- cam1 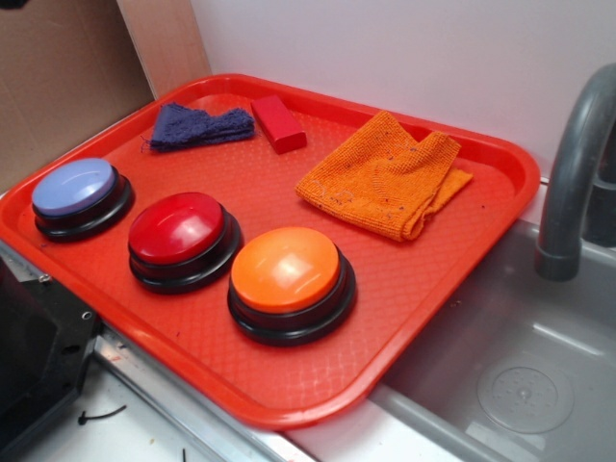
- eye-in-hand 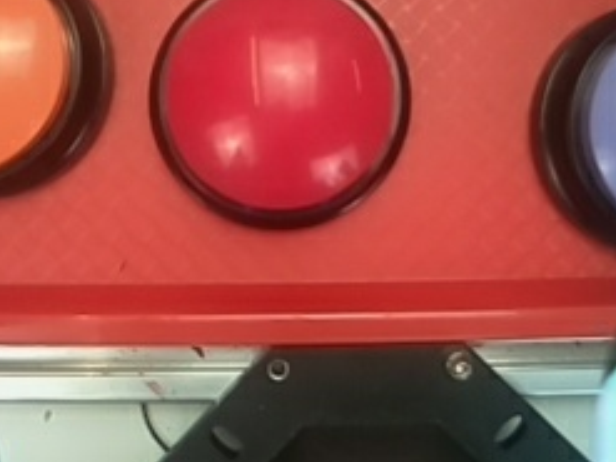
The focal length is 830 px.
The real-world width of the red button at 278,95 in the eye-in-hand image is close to 3.2 inches.
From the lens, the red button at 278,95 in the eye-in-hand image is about 10.1 inches away.
